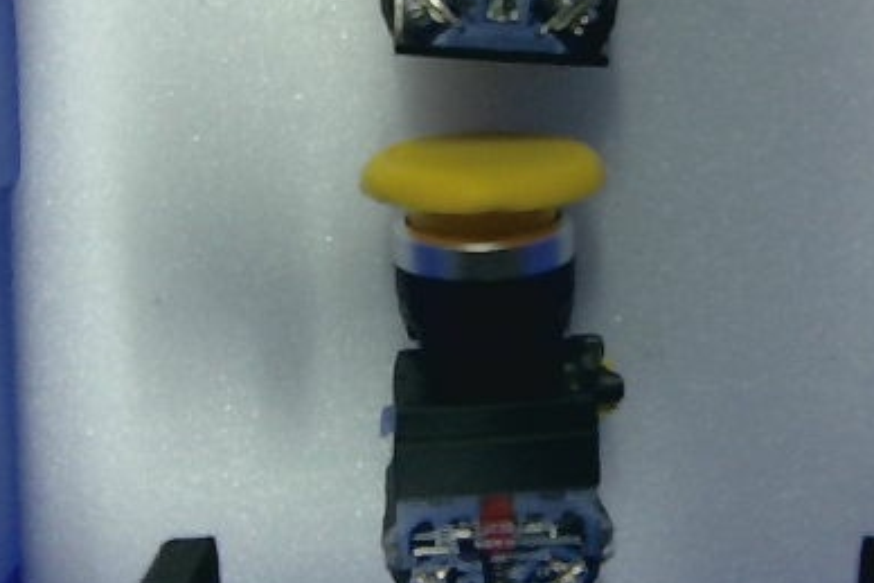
* **max dimension of the yellow button near column 449, row 174:** 1.6 inches
